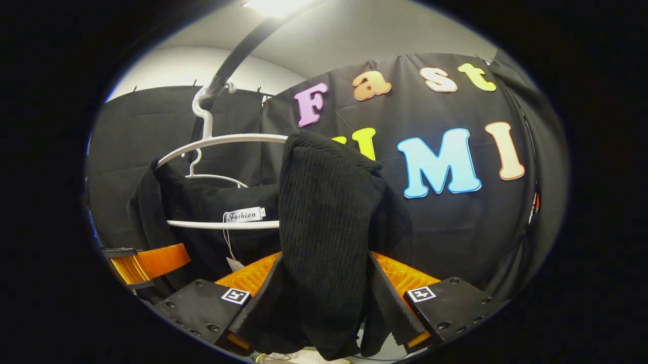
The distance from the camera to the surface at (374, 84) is 73.1 cm.
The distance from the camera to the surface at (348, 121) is 83.6 cm.
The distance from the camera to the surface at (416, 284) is 7.1 cm.
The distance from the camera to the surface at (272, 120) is 113.2 cm.
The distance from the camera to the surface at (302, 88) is 101.5 cm.
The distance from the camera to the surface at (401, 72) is 61.9 cm.
